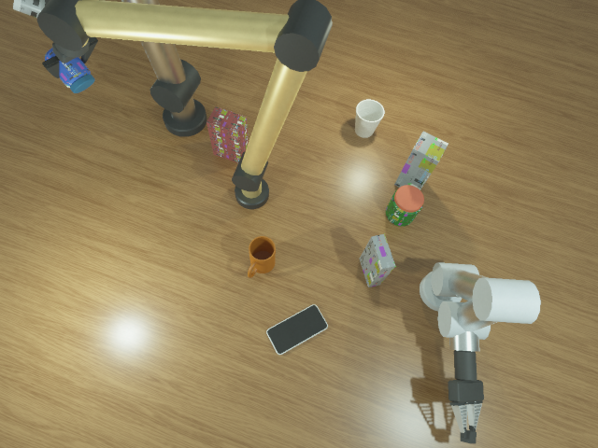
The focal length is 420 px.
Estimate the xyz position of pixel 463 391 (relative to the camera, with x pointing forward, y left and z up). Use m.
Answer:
(0.948, -0.370, -0.376)

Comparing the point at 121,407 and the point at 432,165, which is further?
the point at 432,165

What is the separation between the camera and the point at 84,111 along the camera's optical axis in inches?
54.37

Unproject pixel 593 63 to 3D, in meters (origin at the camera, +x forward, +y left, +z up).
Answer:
(1.608, -1.120, 0.612)

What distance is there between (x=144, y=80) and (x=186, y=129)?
0.931 feet

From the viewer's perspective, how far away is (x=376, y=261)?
1.074 m

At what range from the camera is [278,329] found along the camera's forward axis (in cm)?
111.9

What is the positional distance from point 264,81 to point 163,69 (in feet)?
1.401

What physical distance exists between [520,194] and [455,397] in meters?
0.723

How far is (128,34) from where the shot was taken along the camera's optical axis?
729mm

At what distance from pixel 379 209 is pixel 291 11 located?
2.365 ft

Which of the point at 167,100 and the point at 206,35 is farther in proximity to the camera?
the point at 167,100

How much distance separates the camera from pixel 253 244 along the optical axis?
1134 millimetres

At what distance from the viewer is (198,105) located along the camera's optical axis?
1.373m

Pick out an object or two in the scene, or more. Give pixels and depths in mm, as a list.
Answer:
- mug (262, 251): 1211 mm
- jar (73, 74): 961 mm
- box (421, 161): 1175 mm

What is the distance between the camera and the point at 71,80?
965 mm

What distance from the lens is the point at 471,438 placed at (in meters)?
0.939

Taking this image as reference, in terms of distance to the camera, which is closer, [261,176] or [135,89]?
[261,176]
